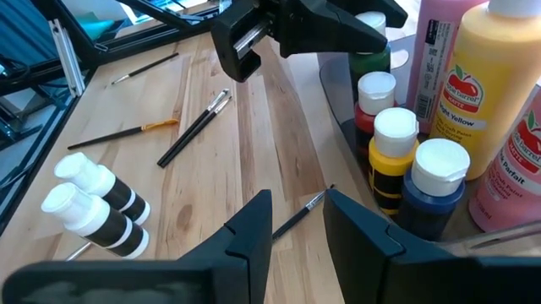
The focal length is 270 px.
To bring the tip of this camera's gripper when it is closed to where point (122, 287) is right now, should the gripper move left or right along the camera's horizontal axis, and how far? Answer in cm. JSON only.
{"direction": "left", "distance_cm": 3.0}

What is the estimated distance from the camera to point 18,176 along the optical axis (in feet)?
1.319

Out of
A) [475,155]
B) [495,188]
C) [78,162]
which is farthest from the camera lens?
[78,162]

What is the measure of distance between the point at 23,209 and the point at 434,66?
0.504 meters

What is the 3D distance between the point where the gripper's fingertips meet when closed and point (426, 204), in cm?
9.1

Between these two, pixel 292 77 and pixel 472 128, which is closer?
pixel 472 128

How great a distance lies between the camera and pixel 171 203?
30.8cm

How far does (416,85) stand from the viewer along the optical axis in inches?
9.85

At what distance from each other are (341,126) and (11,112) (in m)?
3.038

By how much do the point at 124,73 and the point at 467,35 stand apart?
22.72 inches

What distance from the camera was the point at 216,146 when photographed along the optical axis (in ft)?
1.148

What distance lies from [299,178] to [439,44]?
0.557 feet

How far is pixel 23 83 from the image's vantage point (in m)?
0.616

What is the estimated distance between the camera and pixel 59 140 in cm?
44.6

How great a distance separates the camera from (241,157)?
1.076ft

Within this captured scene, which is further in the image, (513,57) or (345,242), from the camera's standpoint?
(513,57)

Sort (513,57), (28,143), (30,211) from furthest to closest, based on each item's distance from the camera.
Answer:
1. (28,143)
2. (30,211)
3. (513,57)

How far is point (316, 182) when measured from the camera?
28.1 centimetres

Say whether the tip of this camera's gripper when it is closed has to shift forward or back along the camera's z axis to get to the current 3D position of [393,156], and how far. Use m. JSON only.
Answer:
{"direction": "forward", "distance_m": 0.069}

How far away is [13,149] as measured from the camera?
2.083 metres

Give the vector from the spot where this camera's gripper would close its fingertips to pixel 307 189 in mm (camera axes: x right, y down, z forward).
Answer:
(21, 20, 169)

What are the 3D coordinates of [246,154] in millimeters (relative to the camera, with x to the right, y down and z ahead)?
(-35, 4, 328)

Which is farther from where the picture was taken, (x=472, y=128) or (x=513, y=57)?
(x=472, y=128)

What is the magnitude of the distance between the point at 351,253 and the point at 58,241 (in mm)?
365

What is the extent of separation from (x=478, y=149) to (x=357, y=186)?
0.336 feet

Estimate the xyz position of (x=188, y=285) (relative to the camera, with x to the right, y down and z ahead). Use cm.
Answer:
(-1.1, 1.7, 3.5)

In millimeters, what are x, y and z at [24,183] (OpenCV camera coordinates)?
(-364, 46, 393)
